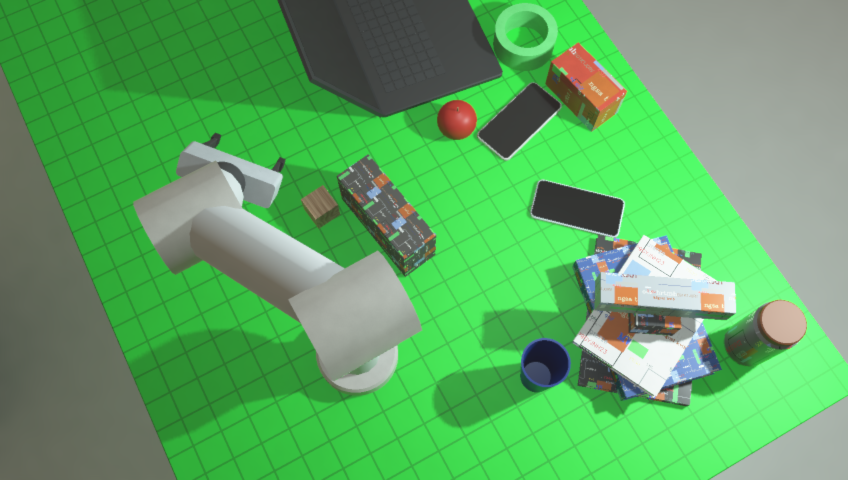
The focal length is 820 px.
The box @ (387, 215) is at a depth of 125 cm.
The jar @ (765, 333) sits 114 cm from the camera.
Looking through the camera, the spot at (664, 350) is about 122 cm away.
From the viewpoint of this photo, the block @ (320, 206) is 131 cm away.
The distance from the camera to the spot at (532, 125) exceeds that to the spot at (601, 303) by 25 cm.
When the spot at (603, 327) and the spot at (777, 142) are compared by distance to the camera, the closer is the spot at (603, 327).
Measured from the camera, the closer of the spot at (202, 275) and the spot at (33, 199) is the spot at (202, 275).
